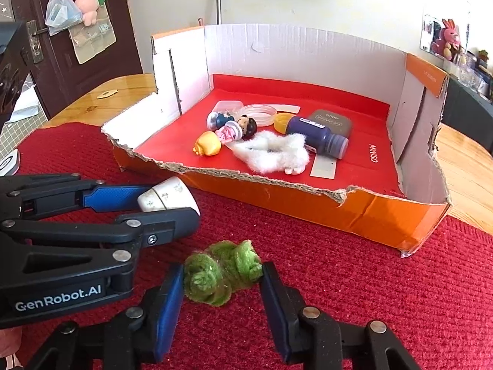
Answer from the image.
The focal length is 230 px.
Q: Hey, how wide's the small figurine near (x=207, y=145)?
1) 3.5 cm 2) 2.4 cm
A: 2
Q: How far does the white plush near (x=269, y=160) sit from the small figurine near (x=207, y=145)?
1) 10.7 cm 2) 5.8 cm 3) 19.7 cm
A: 2
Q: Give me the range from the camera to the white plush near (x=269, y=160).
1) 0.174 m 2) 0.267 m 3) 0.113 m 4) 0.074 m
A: 1
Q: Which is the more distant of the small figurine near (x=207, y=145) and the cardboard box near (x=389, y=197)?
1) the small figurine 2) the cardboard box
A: 1
